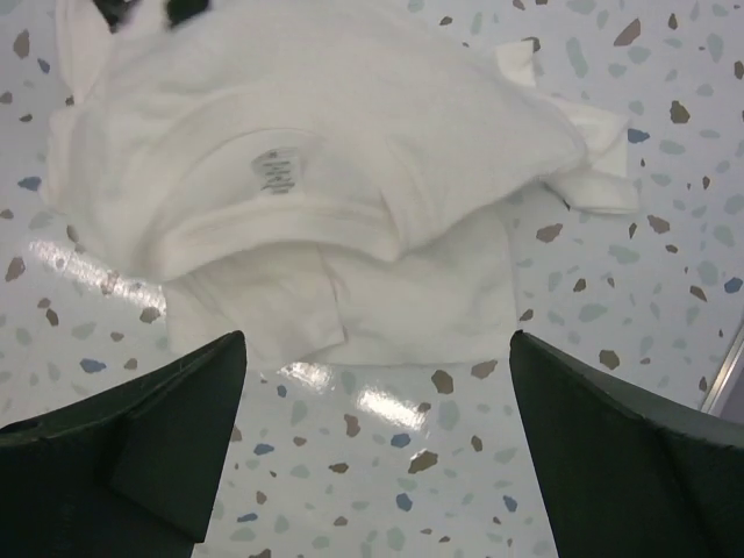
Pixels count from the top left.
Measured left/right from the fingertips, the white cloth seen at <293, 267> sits 67 mm left.
